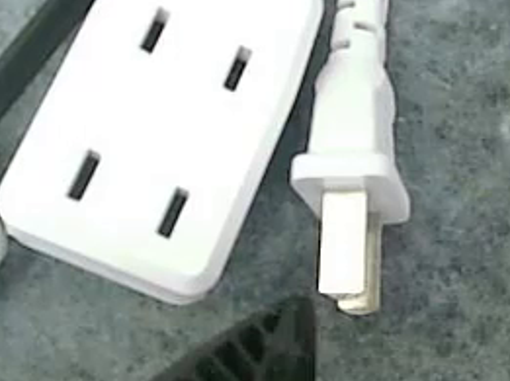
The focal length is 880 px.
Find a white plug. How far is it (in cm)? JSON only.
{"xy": [348, 176], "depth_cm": 12.1}
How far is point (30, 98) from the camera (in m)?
0.132
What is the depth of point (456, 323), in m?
0.142
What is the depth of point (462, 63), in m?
0.148
